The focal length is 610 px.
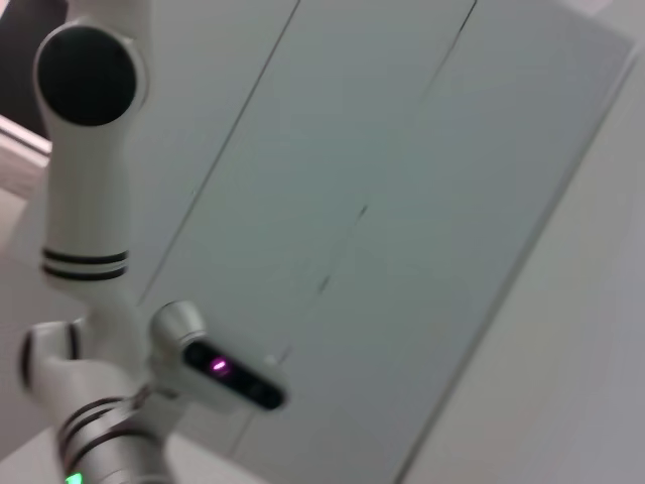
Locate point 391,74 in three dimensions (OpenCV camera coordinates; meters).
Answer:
(0.107, -0.296, 1.059)

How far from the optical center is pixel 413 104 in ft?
3.482

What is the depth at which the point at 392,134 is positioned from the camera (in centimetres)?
106.3

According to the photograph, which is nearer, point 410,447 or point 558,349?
point 558,349

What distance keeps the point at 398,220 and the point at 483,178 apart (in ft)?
0.538

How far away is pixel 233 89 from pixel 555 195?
58.5 cm

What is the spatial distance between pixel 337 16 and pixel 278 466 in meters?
0.786

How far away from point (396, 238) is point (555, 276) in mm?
274

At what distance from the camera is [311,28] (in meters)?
1.051

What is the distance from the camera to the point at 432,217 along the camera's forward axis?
1068 millimetres

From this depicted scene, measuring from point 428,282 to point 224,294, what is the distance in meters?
0.359

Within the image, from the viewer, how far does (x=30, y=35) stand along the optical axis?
2.515 m

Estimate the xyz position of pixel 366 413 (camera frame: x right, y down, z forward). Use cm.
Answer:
(6.5, 29.7, 107.6)

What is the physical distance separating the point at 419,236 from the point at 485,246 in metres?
0.116

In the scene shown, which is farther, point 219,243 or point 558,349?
point 219,243

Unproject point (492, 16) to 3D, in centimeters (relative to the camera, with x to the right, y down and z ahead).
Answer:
(28.0, -39.3, 105.8)

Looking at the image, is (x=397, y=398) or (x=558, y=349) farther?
(x=397, y=398)

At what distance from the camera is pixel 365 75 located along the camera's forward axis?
1057 mm

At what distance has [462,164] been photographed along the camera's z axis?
3.498 ft

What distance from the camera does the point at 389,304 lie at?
1071mm

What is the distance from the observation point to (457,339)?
1.074m
